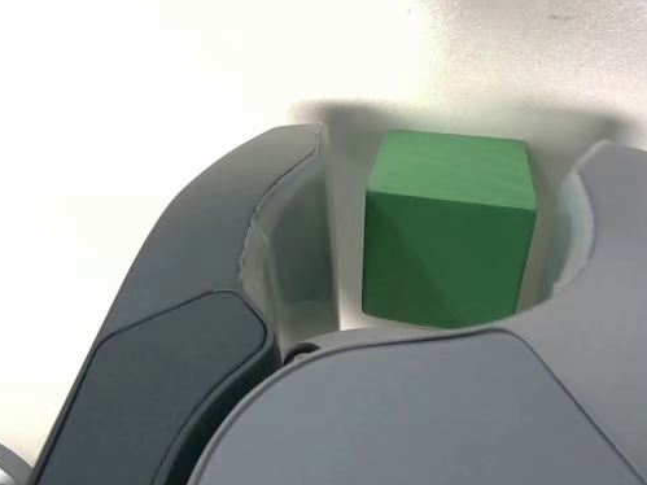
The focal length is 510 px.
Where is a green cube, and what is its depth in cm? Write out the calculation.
Location: (449, 231)
Edge pixels: (364, 222), (532, 239)
Span in pixels = sqrt((532 - 364)^2 + (239 - 222)^2) = 169 px
Physical span: about 3.9 cm
Distance = focal length * physical span / span in pixels = 510 * 3.9 / 169 = 11.8 cm
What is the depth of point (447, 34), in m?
0.138
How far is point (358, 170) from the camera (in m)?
0.164
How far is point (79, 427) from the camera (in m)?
0.060
